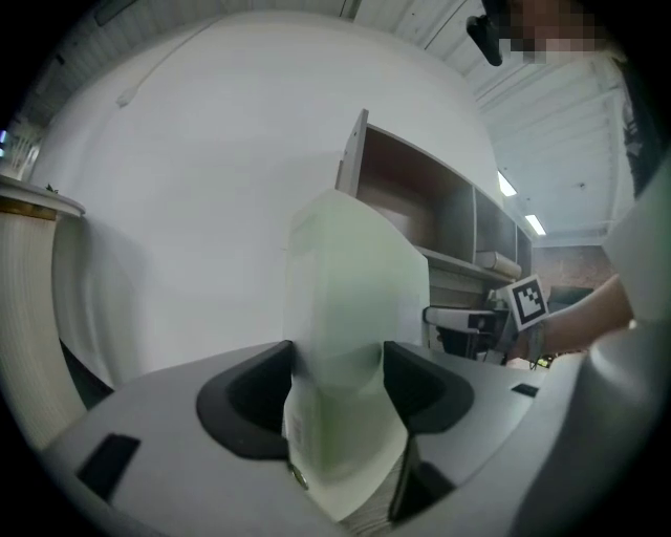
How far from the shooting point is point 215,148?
28.7 cm

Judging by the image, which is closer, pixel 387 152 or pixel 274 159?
pixel 387 152

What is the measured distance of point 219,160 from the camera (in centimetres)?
29.4

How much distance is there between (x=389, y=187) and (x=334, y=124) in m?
0.243

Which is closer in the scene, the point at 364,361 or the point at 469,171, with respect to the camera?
the point at 364,361

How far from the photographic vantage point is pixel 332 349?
7.5 centimetres

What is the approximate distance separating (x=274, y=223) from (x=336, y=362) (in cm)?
33.2

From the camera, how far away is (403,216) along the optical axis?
39.8cm

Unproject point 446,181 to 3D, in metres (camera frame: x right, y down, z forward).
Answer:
(0.273, -0.217, 0.323)

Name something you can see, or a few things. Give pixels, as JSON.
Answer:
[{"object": "box", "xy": [352, 295]}]

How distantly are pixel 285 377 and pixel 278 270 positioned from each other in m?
0.292

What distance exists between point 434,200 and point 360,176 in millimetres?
246

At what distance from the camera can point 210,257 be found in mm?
302

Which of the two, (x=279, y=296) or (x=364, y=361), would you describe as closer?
(x=364, y=361)

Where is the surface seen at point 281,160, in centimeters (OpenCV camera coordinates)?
(-13.7, -26.2, 33.2)

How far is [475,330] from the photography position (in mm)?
159

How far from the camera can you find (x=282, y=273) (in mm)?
343

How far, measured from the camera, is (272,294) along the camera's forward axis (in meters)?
0.339
